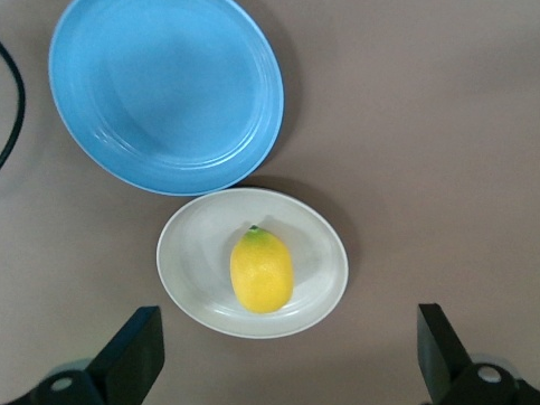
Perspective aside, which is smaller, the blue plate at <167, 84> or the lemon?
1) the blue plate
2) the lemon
2)
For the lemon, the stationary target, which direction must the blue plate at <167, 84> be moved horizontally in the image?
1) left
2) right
2)
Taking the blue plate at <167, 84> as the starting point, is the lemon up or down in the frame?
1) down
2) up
1)
